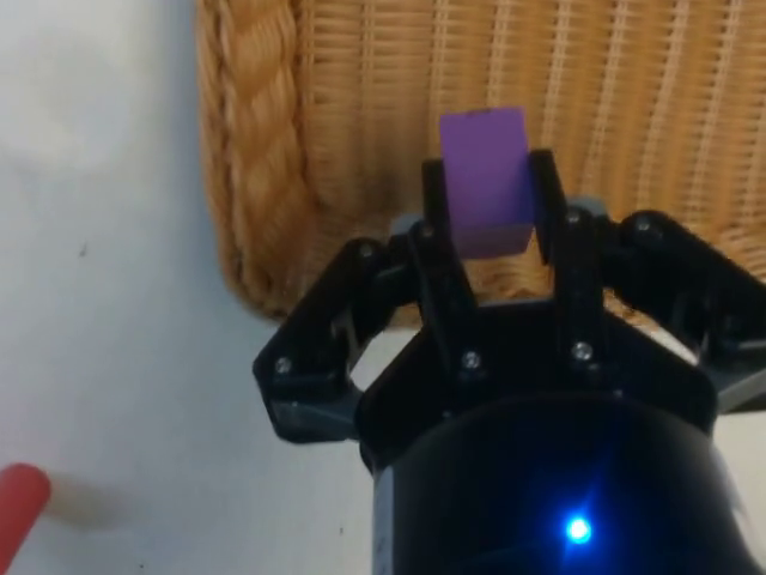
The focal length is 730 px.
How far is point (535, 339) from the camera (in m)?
0.143
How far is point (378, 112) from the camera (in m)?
0.309
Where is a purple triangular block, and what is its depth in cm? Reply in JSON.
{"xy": [485, 180], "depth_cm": 20.7}
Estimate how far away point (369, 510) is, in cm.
39.9
